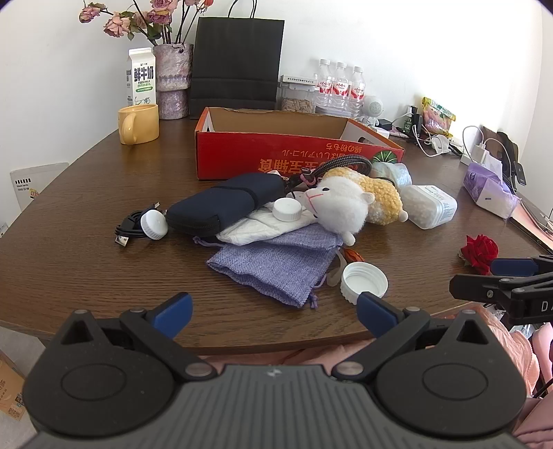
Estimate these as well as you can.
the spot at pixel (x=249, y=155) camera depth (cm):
33.3
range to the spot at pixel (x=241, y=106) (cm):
68.5
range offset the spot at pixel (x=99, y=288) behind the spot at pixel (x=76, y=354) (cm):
12.4
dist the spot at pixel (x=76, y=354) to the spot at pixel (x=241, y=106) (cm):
74.8
